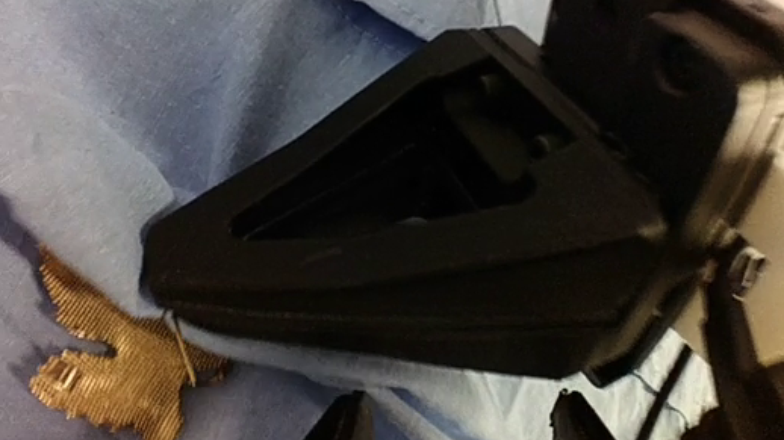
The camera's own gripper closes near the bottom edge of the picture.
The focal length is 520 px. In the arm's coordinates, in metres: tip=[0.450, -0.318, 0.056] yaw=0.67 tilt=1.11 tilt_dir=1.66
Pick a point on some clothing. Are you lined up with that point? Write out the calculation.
Clothing: pixel (194, 0)
Where the gripper would land, going straight down: (459, 420)
Offset right in the image ~ -0.059 m
Offset up in the image ~ 0.086 m
Image right, in the arm's axes = (cos(yaw), sin(yaw)) = (cos(0.67), sin(0.67)) = (0.784, 0.621)
Image up, in the arm's axes = (-sin(yaw), cos(yaw)) = (-0.621, 0.784)
Move = offset right * image right + offset up * image up = -0.059 * (0.784, 0.621) + 0.086 * (-0.621, 0.784) = (-0.100, 0.031) m
Target = tip + move = (0.450, -0.318) + (-0.100, 0.031) = (0.350, -0.287) m
Distance to move = sqrt((-0.100)**2 + 0.031**2) = 0.105 m
Lined up (within 0.02 m)? 0.105 >= 0.02, so no
